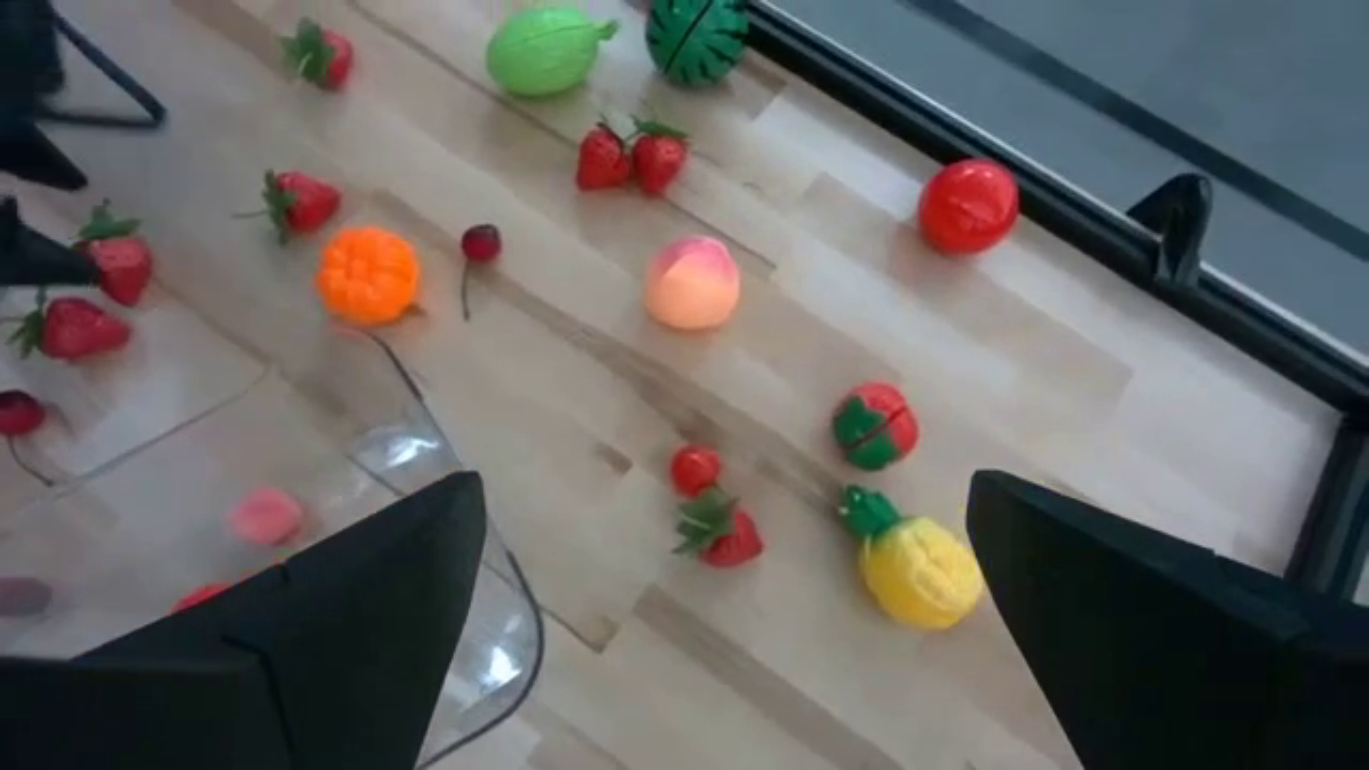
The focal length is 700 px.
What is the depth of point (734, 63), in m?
0.43
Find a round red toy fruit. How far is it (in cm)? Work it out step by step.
Location: (967, 206)
Endpoints: (967, 161), (967, 253)
Size in the image = 253 - 161 = 92 px
Actual size ~ 5.3 cm
Distance = focal length * actual size / size in the image = 700 * 5.3 / 92 = 40.3 cm
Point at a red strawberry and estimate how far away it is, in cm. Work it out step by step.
Location: (606, 170)
Endpoints: (603, 125), (603, 187)
Size in the image = 187 - 125 = 62 px
Actual size ~ 3.5 cm
Distance = focal length * actual size / size in the image = 700 * 3.5 / 62 = 39.5 cm
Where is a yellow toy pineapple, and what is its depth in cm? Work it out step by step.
Location: (920, 567)
Endpoints: (880, 604), (925, 518)
Size in the image = sqrt((925 - 880)**2 + (604 - 518)**2) = 97 px
Actual size ~ 4.6 cm
Distance = focal length * actual size / size in the image = 700 * 4.6 / 97 = 33.2 cm
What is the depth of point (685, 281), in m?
0.36
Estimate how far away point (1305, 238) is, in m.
1.54
